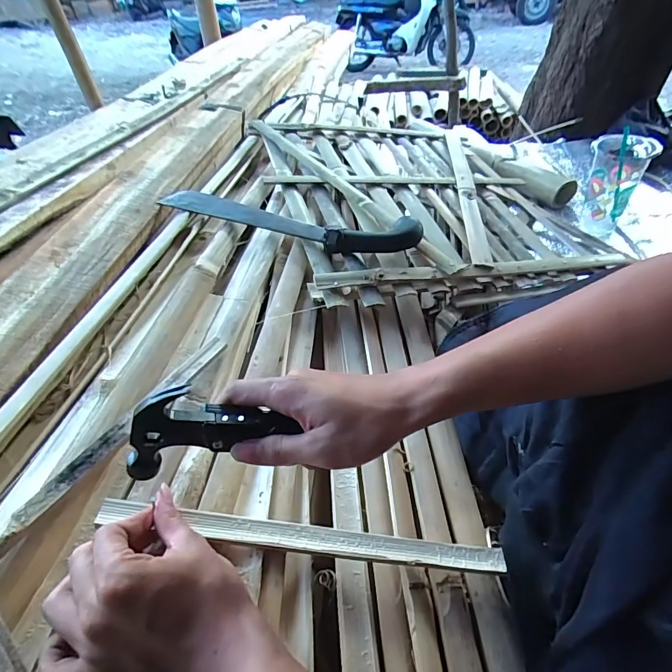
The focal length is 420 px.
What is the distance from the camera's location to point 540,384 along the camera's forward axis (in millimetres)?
295

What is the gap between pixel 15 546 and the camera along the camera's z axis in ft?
0.923

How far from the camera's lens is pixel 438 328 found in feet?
1.819

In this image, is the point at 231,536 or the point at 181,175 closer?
the point at 231,536

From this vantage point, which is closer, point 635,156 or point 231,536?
point 231,536

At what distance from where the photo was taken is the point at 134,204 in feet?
1.934

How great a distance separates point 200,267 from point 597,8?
1.039 m

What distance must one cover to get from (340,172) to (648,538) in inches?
25.01

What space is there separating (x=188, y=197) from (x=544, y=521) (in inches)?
23.19

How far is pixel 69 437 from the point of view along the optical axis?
1.184 ft

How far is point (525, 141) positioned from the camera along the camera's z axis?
1.056m

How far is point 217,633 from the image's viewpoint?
0.244 meters

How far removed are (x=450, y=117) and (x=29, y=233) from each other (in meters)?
2.383

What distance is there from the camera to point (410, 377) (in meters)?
0.296

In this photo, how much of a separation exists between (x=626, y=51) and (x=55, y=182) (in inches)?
47.14

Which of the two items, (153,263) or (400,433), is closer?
(400,433)

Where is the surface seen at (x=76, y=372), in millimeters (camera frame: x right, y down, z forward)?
(-263, 37, 423)

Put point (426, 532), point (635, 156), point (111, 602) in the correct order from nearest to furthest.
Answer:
point (111, 602), point (426, 532), point (635, 156)

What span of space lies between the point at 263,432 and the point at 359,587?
0.163 m

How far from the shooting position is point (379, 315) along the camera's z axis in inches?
21.78

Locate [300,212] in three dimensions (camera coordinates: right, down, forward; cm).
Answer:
(-5.2, -18.3, 62.1)

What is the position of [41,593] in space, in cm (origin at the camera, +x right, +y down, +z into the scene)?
(-20.3, 17.7, 28.7)

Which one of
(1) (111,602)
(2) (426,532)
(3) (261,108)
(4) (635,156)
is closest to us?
(1) (111,602)
